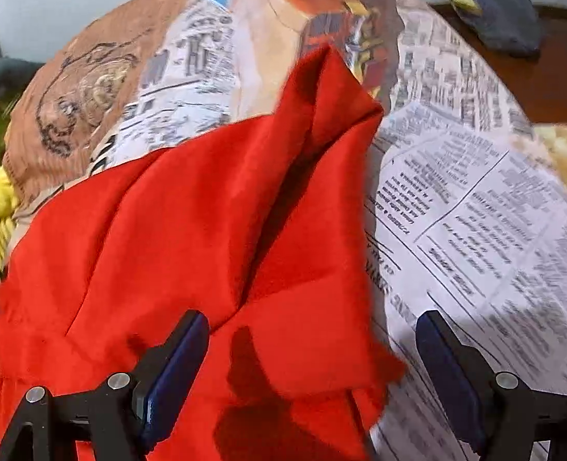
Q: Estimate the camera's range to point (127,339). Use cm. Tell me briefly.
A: Roughly 14.5 centimetres from the viewpoint.
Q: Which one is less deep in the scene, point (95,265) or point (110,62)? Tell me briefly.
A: Going with point (95,265).
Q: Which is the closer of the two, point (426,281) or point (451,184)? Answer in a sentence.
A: Point (426,281) is closer to the camera.
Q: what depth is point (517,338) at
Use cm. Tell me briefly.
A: 10.0 centimetres or so.
